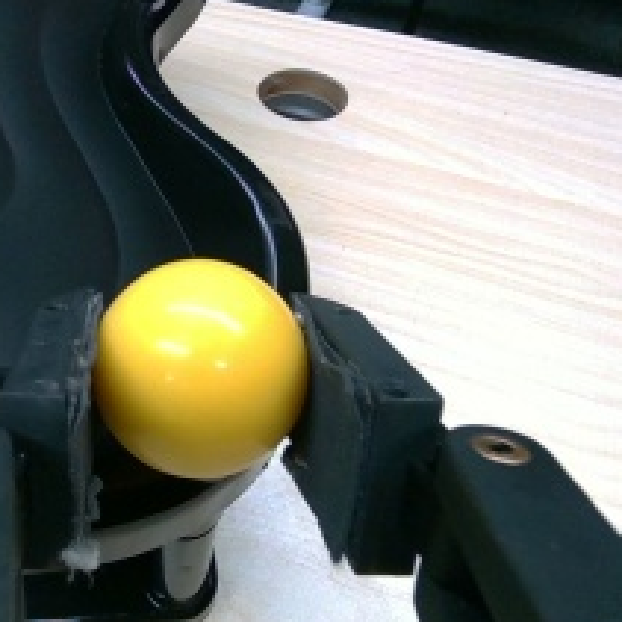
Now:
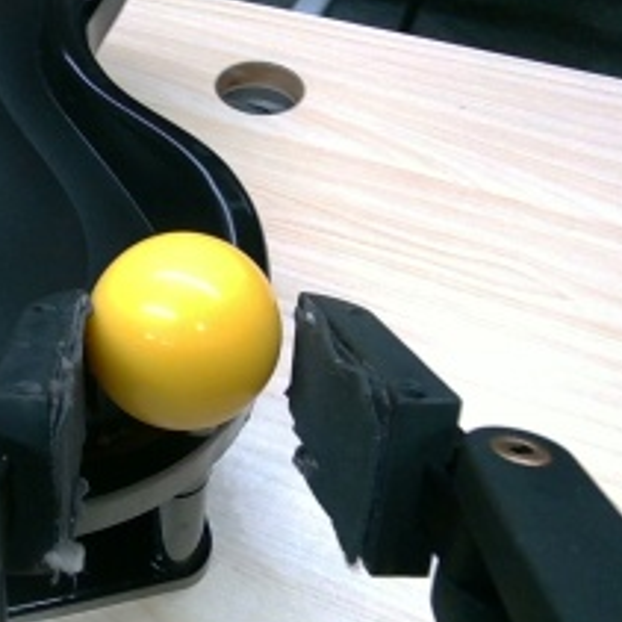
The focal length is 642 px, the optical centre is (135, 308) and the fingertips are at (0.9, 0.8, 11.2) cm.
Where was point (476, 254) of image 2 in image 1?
[536, 257]
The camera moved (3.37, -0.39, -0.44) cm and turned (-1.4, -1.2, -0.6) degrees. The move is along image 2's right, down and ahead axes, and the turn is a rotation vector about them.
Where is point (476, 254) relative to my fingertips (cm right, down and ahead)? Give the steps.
Same point in image 1: (536, 257)
Lens distortion: small
With the camera's turn undone = (536, 257) rotated by (1.4, 1.2, 0.6) degrees = (556, 245)
Parallax in x = 556 - 476 = 80 px
Pixels from centre = 556 - 135 = 421 px
Depth = (focal length × move right - pixels from centre × move ahead) / parallax = (642 × 3.37 - 421 × (-0.44)) / 80 = (2163.54 - (-185.24)) / 80 = 2348.78 / 80 = 29.4 cm
Right of the camera = (x - centre x) × depth / focal length = (476 - 135) × 29.4 / 642 = 15.6 cm
Down from the camera = (y - centre y) × depth / focal length = (254 - 308) × 29.4 / 642 = -2.5 cm
From the fingertips = (right, down, depth) - fingertips = (15.6, -2.5, 29.4) - (0.9, 0.8, 11.2) = (14.7, -3.3, 18.2) cm
Between the fingers? no
